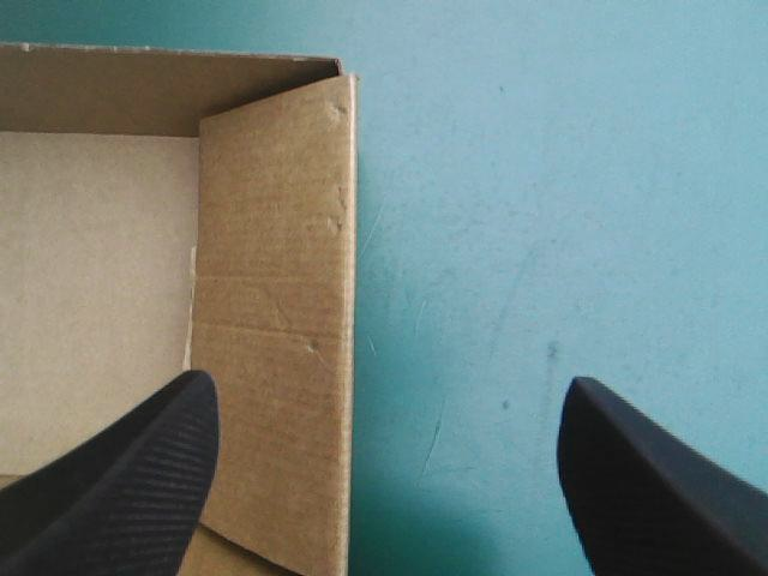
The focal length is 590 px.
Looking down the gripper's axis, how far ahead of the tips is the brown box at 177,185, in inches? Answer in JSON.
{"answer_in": 8}
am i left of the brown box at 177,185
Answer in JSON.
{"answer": false}
